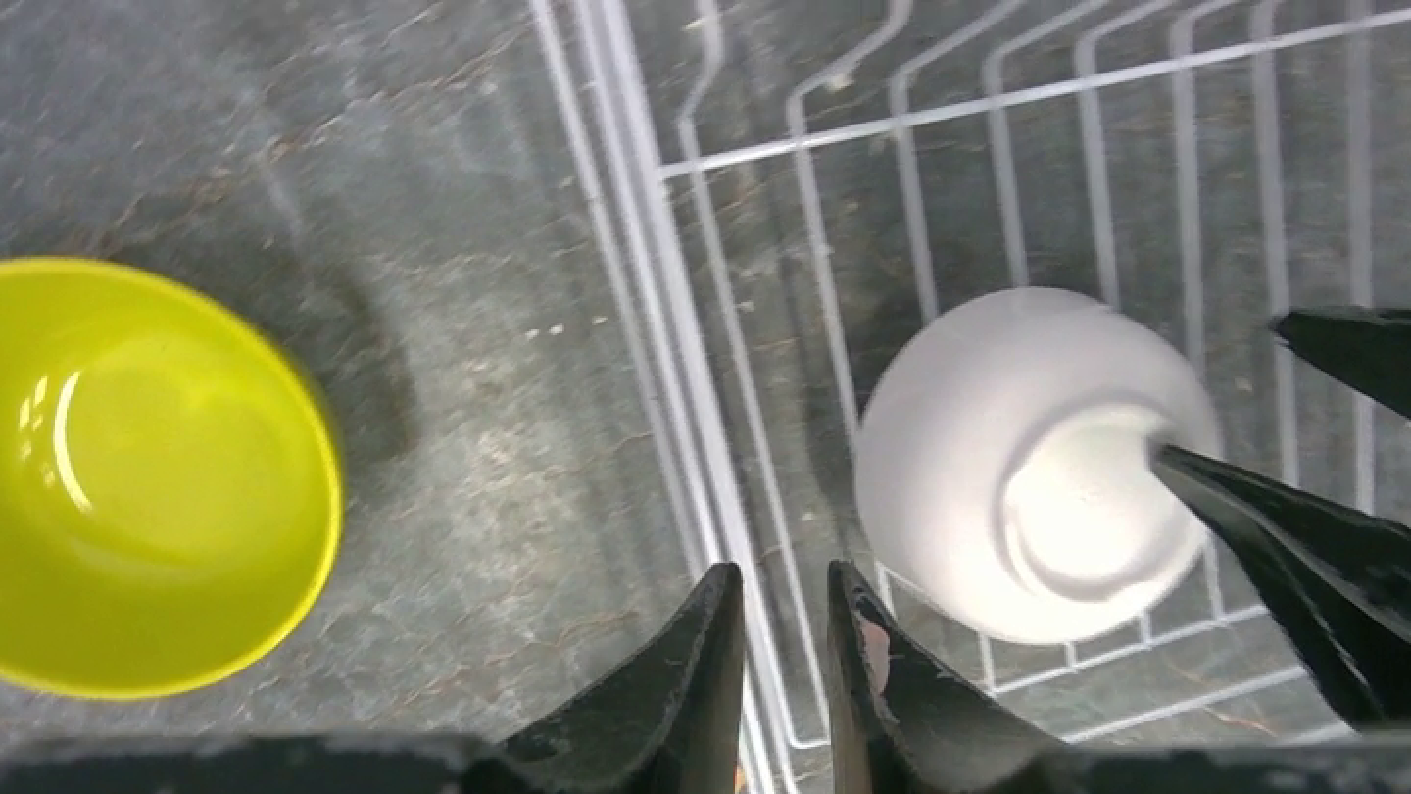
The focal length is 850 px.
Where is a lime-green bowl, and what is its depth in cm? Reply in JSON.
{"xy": [128, 473], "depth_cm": 24.7}
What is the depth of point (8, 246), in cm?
23.6
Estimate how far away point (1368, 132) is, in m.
0.29
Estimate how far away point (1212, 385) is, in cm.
30.9
